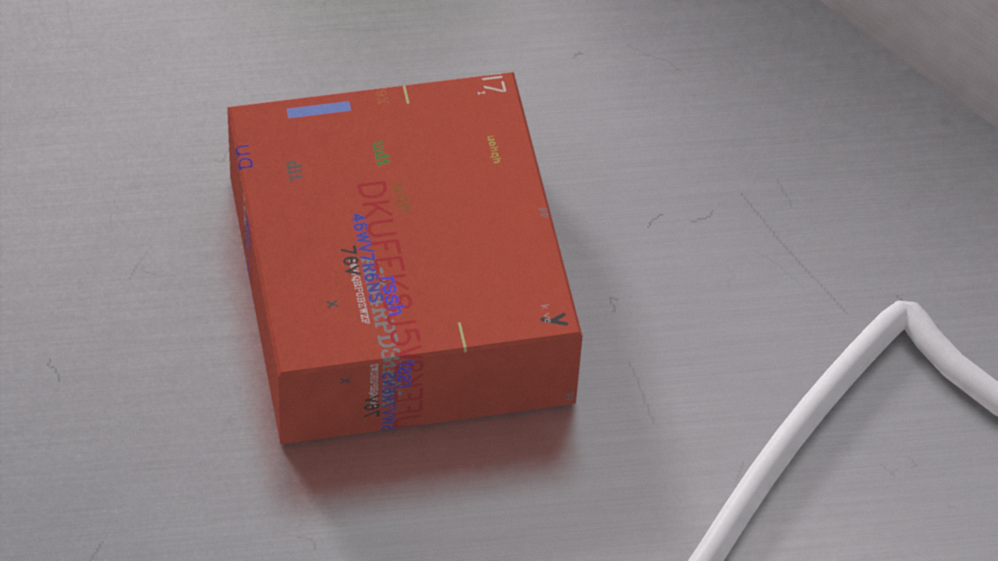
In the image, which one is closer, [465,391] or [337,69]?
[465,391]

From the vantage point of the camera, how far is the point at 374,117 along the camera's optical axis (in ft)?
2.61

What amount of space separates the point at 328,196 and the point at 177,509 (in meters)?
0.08

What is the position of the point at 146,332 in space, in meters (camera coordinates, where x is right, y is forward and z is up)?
(-0.085, 0.790, -0.012)

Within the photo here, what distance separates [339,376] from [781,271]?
0.401 feet

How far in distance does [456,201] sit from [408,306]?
3.3 centimetres

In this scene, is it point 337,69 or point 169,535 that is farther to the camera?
point 337,69

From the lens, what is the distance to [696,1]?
86.2 cm

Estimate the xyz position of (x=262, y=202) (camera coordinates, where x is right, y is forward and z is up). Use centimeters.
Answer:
(-5.6, 77.9, 1.9)

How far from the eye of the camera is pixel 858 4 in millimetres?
852

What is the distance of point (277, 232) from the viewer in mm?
773

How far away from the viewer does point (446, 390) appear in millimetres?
766

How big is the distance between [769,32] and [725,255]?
0.08m

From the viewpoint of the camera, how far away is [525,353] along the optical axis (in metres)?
0.76

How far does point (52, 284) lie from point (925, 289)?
0.701 feet

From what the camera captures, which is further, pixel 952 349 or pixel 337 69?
pixel 337 69

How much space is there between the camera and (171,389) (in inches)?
30.71

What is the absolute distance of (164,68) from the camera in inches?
33.11

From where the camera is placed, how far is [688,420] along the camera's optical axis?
780 mm

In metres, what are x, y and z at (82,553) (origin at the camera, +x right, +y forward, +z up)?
(-0.095, 0.751, -0.063)

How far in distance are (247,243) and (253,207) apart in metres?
0.01
